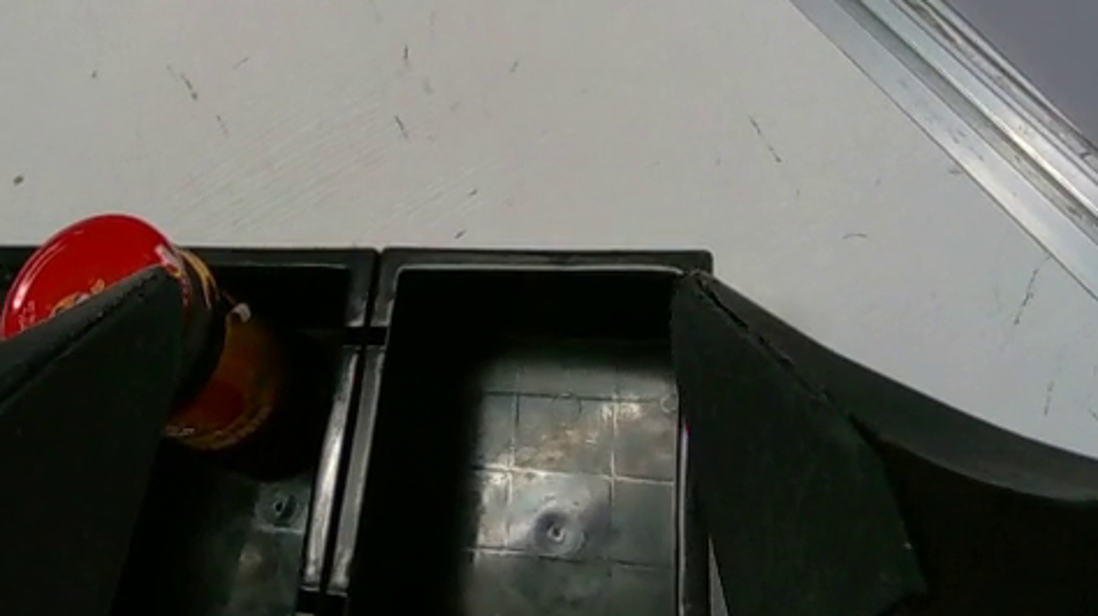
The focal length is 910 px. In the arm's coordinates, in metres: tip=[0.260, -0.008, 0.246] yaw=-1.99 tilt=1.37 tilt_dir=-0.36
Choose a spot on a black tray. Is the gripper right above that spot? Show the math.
Black tray: at (517, 584)
Going straight down, the gripper lands at: (621, 502)
Error right in the image ≈ -0.042 m
Error up in the image ≈ -0.029 m
Image right, in the arm's axes = (cos(yaw), sin(yaw)) = (cos(-1.99), sin(-1.99)) = (-0.407, -0.913)
Image up, in the arm's axes = (-sin(yaw), cos(yaw)) = (0.913, -0.407)
Move = error right × image right + error up × image up = -0.042 × (-0.407, -0.913) + (-0.029) × (0.913, -0.407) = (-0.009, 0.050) m
New position = tip + move = (0.260, -0.008) + (-0.009, 0.050) = (0.251, 0.042) m
Length of the move = √((-0.009)² + 0.050²) = 0.051 m
Lined up (within 0.02 m)? 0.051 ≥ 0.02, so no
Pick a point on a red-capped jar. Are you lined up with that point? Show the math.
Red-capped jar: at (235, 364)
Going straight down, the gripper lands at: (621, 502)
Error right in the image ≈ -0.123 m
Error up in the image ≈ 0.039 m
Image right, in the arm's axes = (cos(yaw), sin(yaw)) = (cos(-1.99), sin(-1.99)) = (-0.407, -0.913)
Image up, in the arm's axes = (-sin(yaw), cos(yaw)) = (0.913, -0.407)
Move = error right × image right + error up × image up = -0.123 × (-0.407, -0.913) + 0.039 × (0.913, -0.407) = (0.086, 0.096) m
New position = tip + move = (0.260, -0.008) + (0.086, 0.096) = (0.346, 0.088) m
Length of the move = √(0.086² + 0.096²) = 0.129 m
Lined up (within 0.02 m)? 0.129 ≥ 0.02, so no
